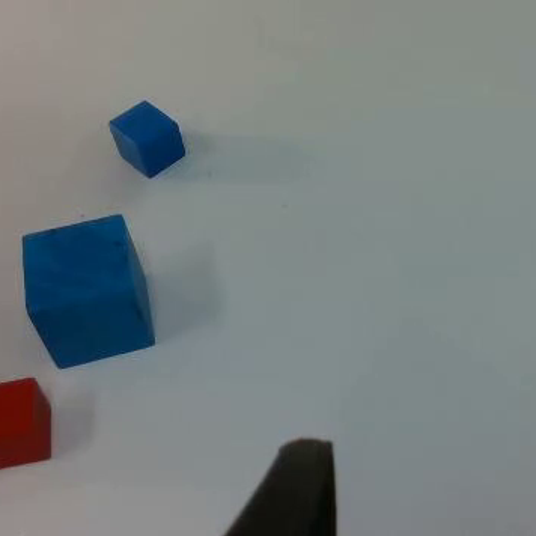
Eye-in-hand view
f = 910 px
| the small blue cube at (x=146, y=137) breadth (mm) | 39 |
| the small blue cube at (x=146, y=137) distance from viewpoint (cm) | 52.8 |
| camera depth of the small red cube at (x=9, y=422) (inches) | 16.1 |
